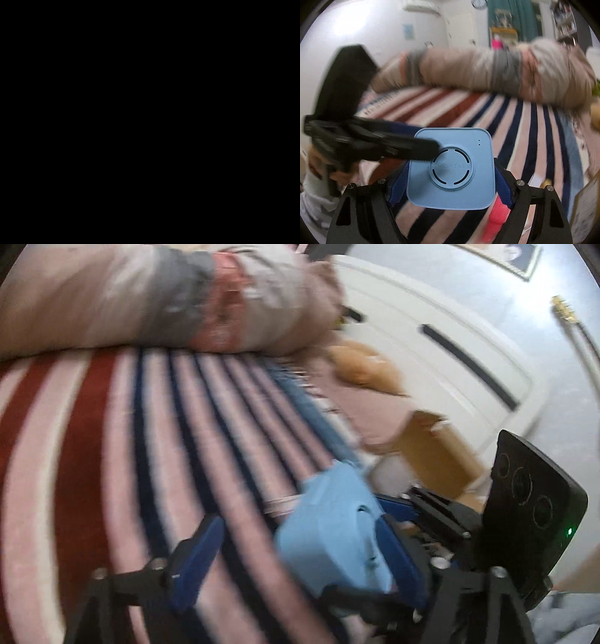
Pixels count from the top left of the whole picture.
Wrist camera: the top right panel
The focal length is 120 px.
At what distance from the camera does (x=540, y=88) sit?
0.38 meters

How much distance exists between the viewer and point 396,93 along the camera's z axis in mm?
693

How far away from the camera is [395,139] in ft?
0.23

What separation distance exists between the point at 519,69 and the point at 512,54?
0.09 meters

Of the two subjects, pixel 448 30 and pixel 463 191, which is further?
pixel 448 30

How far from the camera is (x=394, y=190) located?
0.07m

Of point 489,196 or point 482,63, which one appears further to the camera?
point 482,63

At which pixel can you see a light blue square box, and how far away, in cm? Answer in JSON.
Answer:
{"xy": [451, 169], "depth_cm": 9.4}

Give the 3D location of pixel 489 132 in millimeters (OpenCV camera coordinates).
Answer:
(119, 14, 327)

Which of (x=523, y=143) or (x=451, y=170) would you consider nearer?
(x=451, y=170)

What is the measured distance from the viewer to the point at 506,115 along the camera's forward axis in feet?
1.31

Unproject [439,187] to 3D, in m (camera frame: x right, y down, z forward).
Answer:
(-0.009, 0.049, 0.086)

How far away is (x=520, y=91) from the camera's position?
0.46 m

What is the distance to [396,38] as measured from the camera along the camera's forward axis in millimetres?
1638

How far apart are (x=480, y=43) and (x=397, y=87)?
2721 millimetres

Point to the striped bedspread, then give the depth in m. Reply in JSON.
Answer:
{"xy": [515, 127], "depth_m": 0.336}

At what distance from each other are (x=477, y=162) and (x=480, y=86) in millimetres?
525

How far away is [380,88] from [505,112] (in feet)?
2.71

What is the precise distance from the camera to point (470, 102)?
19.66 inches
